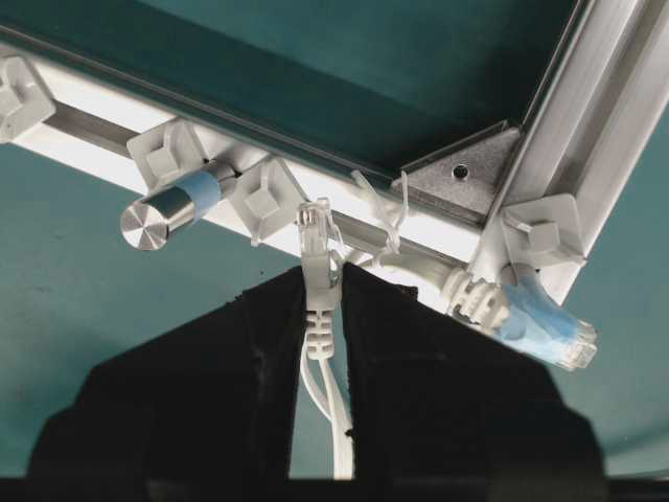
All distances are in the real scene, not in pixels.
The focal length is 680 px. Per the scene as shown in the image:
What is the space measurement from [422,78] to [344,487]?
159mm

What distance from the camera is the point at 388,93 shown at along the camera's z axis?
21.6 cm

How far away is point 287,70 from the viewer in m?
0.219

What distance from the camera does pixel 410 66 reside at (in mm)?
212

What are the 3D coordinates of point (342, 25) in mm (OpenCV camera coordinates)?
(4, -73, 212)

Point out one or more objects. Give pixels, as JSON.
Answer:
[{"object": "cable", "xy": [318, 274]}]

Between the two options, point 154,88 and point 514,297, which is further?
point 154,88

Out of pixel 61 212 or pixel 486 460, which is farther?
pixel 61 212

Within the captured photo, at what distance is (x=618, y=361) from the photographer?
0.230 meters

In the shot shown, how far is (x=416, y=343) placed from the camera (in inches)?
3.79

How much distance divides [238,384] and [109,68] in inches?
6.61

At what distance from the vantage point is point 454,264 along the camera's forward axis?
0.659ft

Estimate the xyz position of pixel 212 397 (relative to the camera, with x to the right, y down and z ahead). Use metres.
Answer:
(-0.014, 0.016, 0.079)

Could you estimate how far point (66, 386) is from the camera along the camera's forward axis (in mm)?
275

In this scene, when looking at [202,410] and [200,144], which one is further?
[200,144]

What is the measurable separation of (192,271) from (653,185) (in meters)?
0.158

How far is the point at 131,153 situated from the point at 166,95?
24mm

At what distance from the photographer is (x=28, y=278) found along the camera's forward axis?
26.3 centimetres
